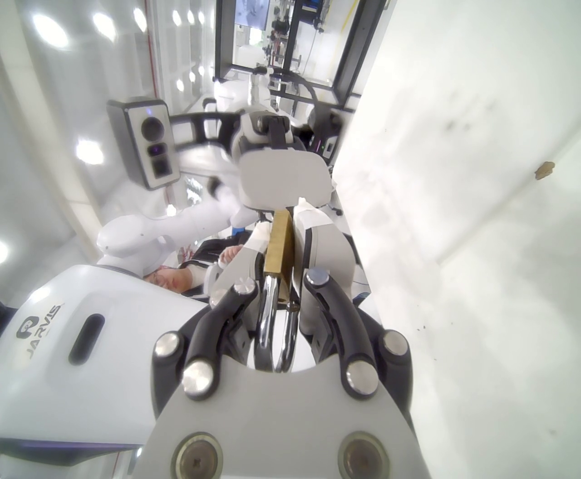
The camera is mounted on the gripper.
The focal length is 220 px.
Query: Tell me the distance from the camera to the spot at (452,134).
Options: 8.9 inches | 4.4 inches
Result: 8.9 inches
Query: Along the viewing direction, how far away is the spot at (498,259)?
Options: 6.7 inches | 1.8 inches | 3.5 inches
Result: 6.7 inches
Query: What depth would a depth sensor at the camera report for the spot at (403,196)?
Options: 56.4 inches | 11.7 inches | 25.7 inches
Result: 11.7 inches
